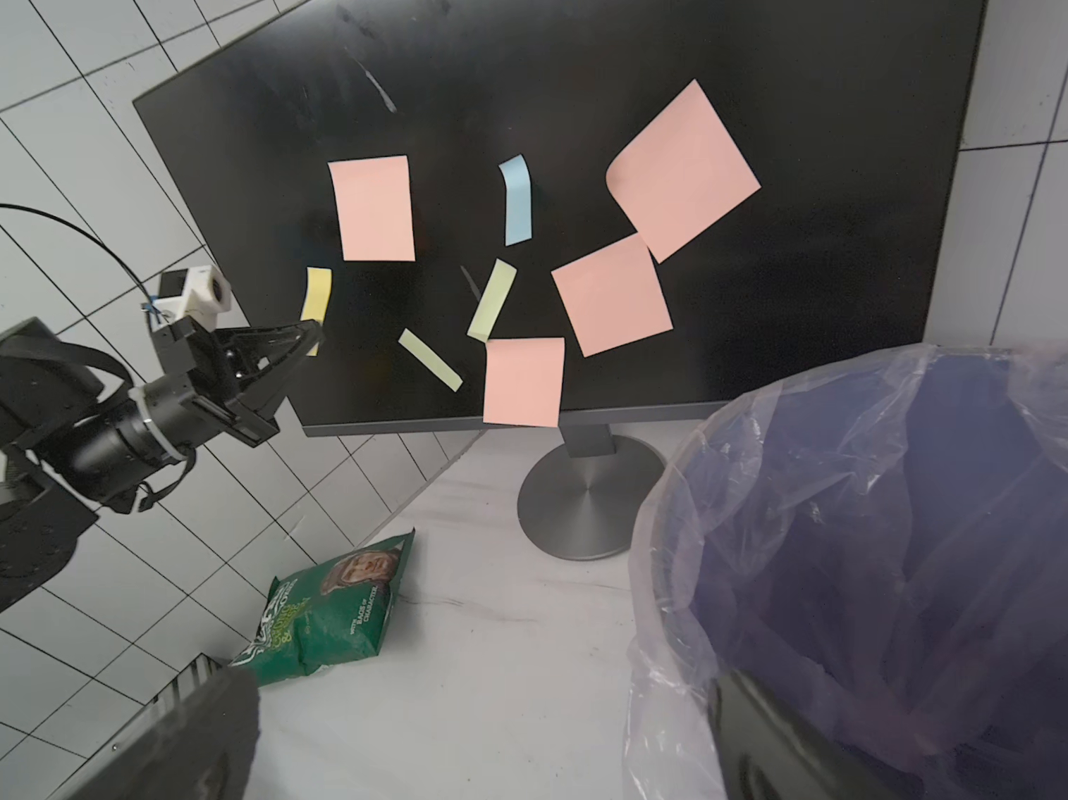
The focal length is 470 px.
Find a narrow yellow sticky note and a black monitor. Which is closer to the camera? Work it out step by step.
Narrow yellow sticky note: pixel (316, 294), depth ≈ 50.7 cm
Black monitor: pixel (560, 73), depth ≈ 31.9 cm
Comparison: 31.9 < 50.7
Answer: black monitor
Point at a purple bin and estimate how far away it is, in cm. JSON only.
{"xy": [928, 513], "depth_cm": 28.8}
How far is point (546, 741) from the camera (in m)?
0.441
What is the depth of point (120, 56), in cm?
48.5
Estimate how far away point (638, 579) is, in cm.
22.3
